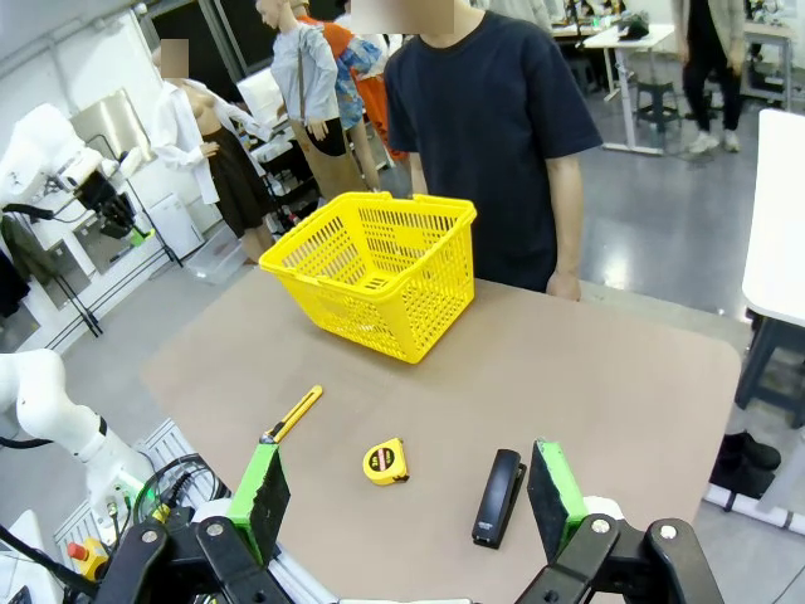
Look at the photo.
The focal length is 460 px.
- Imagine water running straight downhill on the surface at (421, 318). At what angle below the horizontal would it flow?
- 82 degrees
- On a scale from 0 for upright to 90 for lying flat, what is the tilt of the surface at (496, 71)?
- 18 degrees
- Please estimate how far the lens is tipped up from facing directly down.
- 54 degrees
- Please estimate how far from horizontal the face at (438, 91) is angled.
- 81 degrees
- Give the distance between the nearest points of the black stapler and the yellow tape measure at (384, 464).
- 0.124 meters
